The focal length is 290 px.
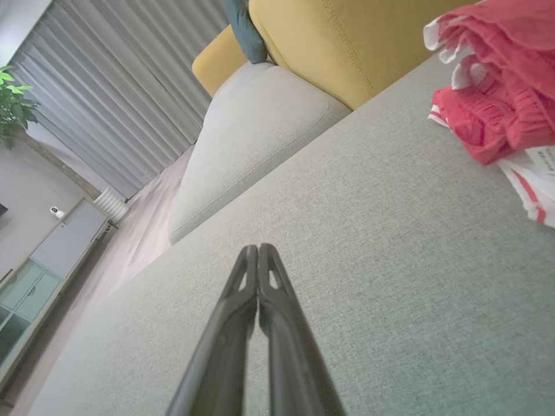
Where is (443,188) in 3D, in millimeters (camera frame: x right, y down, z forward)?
(125, -15, 226)

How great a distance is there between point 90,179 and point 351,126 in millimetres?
4171

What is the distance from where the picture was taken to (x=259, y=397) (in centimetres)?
19.2

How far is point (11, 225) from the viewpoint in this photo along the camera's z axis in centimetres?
240.4

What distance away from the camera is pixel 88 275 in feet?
8.041

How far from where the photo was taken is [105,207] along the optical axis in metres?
3.232

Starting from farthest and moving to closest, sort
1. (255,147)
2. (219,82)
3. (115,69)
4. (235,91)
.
(115,69), (219,82), (235,91), (255,147)

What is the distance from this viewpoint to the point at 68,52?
3.181 meters

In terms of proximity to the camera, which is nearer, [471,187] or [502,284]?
[502,284]

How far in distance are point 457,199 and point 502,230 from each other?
3.9 cm

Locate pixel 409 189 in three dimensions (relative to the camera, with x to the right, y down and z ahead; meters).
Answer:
(0.108, -0.015, 0.245)

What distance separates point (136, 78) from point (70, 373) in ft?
12.378

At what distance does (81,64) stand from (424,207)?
4.233 metres

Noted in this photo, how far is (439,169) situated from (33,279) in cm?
273.8

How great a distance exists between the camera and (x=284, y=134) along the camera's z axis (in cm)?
66.2

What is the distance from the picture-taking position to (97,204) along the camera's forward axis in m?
3.143

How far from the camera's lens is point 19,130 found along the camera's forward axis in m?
2.883

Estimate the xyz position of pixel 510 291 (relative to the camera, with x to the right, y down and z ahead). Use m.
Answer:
(0.126, 0.045, 0.157)

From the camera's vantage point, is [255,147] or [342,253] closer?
[342,253]

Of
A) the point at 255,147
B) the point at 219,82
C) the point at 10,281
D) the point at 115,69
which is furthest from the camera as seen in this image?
the point at 115,69

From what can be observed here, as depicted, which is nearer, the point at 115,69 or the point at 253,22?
the point at 253,22

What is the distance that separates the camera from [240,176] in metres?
0.672

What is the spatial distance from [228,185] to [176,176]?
261.9 cm
